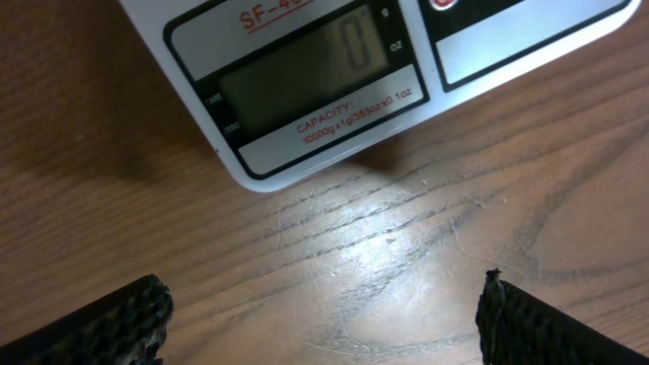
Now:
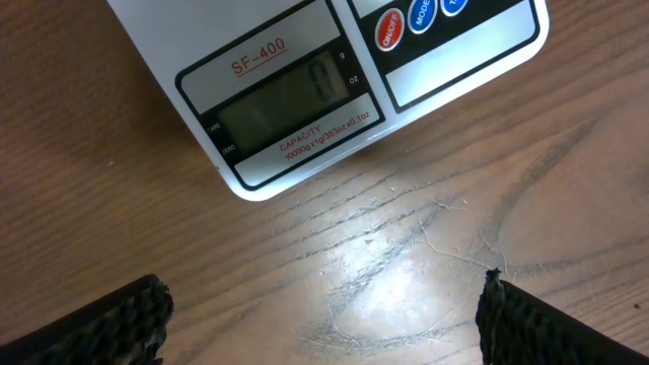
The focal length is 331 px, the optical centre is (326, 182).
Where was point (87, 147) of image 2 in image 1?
[49, 115]
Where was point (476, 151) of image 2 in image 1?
[524, 142]
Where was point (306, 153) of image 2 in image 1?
[329, 137]
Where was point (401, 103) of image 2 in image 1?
[450, 80]
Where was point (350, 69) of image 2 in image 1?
[393, 31]
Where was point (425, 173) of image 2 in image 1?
[463, 165]
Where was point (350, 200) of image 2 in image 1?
[373, 193]
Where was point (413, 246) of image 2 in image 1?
[440, 248]
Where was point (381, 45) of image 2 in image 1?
[436, 2]
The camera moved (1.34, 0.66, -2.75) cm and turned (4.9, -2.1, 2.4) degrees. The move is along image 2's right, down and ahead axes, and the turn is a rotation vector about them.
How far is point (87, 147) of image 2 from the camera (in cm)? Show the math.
Same point in image 1: (49, 115)
Lens distortion: small
Without the rotation = (49, 115) rotated by (-4.9, 2.1, -2.4) degrees = (70, 156)
Shift in x = 70 − 87 = -17 px
Pixels from centre = 70 − 326 = -256 px
Depth = (focal length × move right − pixels from centre × move ahead) ÷ shift = (331 × 1.34 − (-256) × (-2.75)) ÷ (-17) = (443.54 − 704) ÷ (-17) = -260.46 ÷ (-17) = 15.3 cm
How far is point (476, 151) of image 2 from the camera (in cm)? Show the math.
Same point in image 1: (524, 142)
Lens distortion: small
Without the rotation = (524, 142) rotated by (-4.9, 2.1, -2.4) degrees = (538, 161)
Shift in x = 538 − 476 = 62 px
Pixels from centre = 538 − 326 = 212 px
Depth = (focal length × move right − pixels from centre × move ahead) ÷ shift = (331 × 1.34 − 212 × (-2.75)) ÷ 62 = (443.54 − (-583)) ÷ 62 = 1026.54 ÷ 62 = 16.6 cm
